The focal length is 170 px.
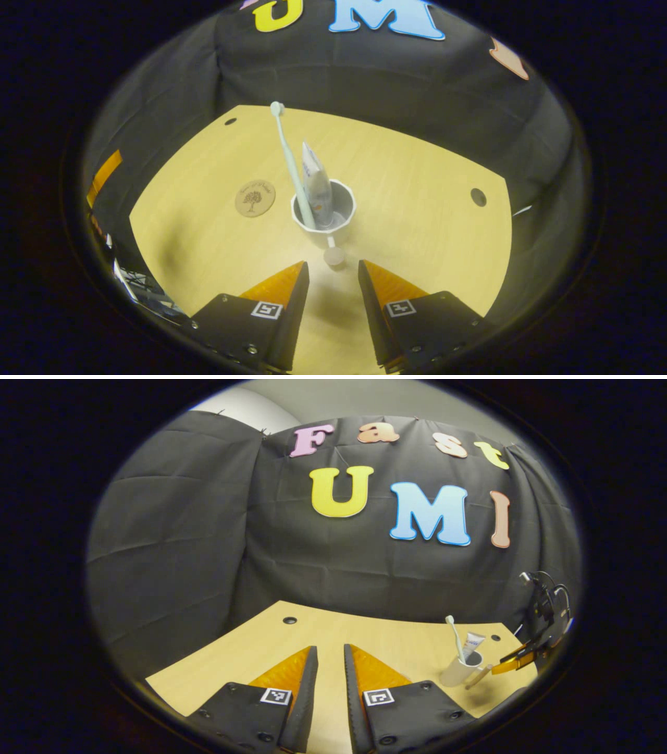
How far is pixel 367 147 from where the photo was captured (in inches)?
16.50

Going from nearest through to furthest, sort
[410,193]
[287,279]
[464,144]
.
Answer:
[287,279] < [410,193] < [464,144]

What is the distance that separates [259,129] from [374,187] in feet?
1.47

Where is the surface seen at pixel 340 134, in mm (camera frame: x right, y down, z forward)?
(17, -189, 461)

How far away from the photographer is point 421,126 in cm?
46.9

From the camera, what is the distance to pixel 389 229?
0.28 m

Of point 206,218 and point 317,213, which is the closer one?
point 317,213

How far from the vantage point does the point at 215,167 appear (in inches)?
15.37

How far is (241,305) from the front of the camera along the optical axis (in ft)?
0.20

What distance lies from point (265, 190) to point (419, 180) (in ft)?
1.12

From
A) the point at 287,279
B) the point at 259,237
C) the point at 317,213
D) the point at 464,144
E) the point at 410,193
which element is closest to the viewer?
the point at 287,279

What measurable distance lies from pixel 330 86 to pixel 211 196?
0.57m

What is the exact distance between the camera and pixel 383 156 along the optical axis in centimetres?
39.7

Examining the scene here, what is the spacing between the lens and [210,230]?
274mm

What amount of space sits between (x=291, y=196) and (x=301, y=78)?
0.57 metres

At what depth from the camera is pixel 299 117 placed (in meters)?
0.55

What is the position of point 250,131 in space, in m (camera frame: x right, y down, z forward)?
(-0.297, -0.243, 0.501)

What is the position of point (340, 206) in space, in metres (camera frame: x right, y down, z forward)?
(0.010, 0.026, 0.252)

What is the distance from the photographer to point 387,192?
32.7cm

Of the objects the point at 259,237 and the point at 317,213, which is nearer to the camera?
the point at 317,213

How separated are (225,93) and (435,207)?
3.442 ft

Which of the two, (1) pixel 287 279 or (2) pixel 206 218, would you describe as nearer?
(1) pixel 287 279

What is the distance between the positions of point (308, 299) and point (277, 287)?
152 millimetres
